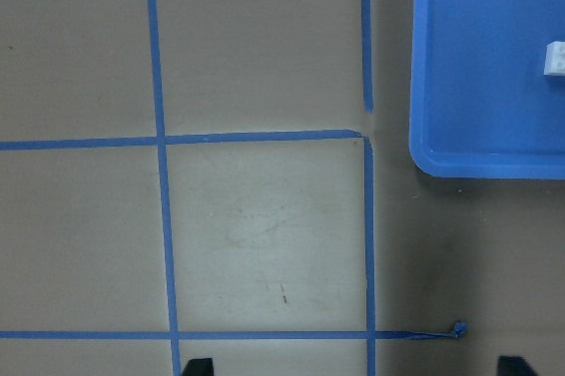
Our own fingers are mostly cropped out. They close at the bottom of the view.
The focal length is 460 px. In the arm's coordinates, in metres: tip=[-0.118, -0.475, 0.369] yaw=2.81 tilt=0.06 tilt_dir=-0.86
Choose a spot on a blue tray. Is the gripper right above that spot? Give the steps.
Blue tray: pixel (491, 119)
Where the gripper would land: (353, 218)
Gap right in the image ≈ 0.155 m
Gap up in the image ≈ 0.110 m
Image right, in the arm's axes = (cos(yaw), sin(yaw)) = (cos(2.81), sin(2.81)) = (-0.946, 0.326)
Image up, in the arm's axes = (-sin(yaw), cos(yaw)) = (-0.326, -0.946)
Move = gap right · image right + gap up · image up = 0.155 · (-0.946, 0.326) + 0.110 · (-0.326, -0.946) = (-0.182, -0.054) m
Goal = tip + move = (-0.118, -0.475) + (-0.182, -0.054) = (-0.300, -0.529) m
Distance to move = √((-0.182)² + (-0.054)²) = 0.190 m
Lined up (within 0.02 m)? 0.190 ≥ 0.02, so no
